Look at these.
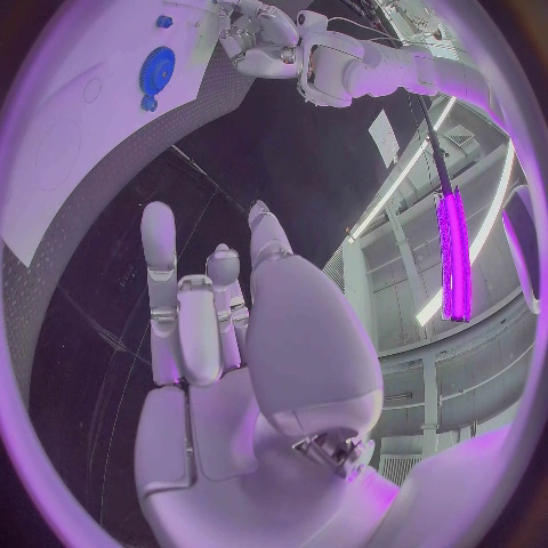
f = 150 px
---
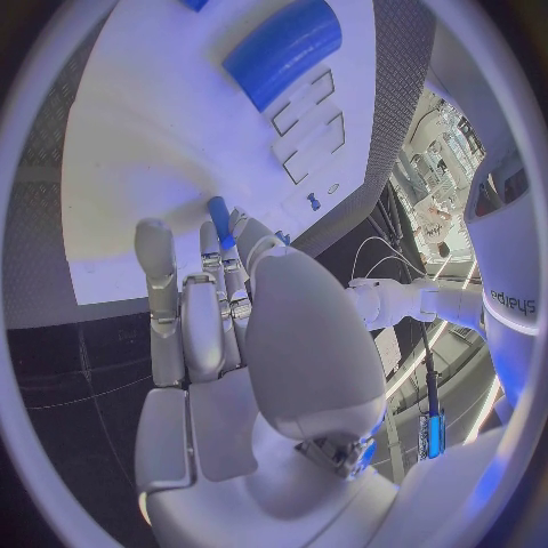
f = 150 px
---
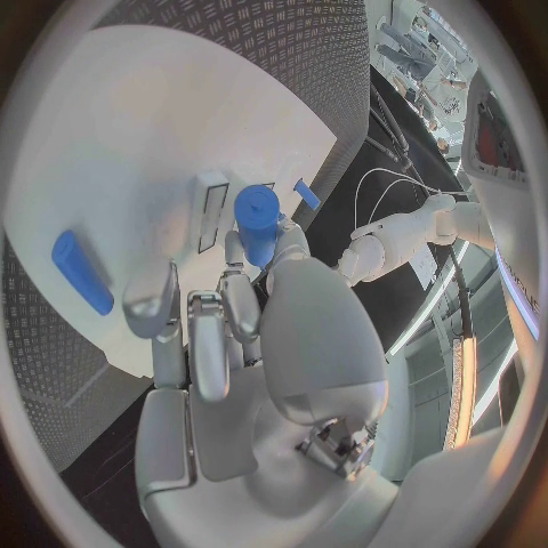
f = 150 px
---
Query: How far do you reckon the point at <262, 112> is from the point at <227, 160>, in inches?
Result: around 1.6 inches
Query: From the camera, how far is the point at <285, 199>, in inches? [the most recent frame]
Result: around 9.3 inches
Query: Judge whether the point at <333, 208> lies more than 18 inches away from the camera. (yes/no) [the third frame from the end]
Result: yes
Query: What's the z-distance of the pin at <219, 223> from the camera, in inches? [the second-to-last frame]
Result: around 4.9 inches
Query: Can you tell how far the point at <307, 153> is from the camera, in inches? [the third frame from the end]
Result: around 31.6 inches
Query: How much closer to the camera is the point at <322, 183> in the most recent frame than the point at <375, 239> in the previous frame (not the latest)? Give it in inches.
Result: 10.8 inches
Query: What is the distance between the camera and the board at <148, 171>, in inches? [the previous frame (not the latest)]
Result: around 3.2 inches
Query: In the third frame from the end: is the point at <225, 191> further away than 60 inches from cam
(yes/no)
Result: no
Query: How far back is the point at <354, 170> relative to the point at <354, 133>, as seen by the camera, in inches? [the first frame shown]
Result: around 4.5 inches
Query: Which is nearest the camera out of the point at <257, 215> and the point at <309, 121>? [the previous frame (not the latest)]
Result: the point at <309, 121>
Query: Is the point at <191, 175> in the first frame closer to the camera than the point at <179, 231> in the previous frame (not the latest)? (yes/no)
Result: no
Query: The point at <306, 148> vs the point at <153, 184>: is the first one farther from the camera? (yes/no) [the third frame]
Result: yes
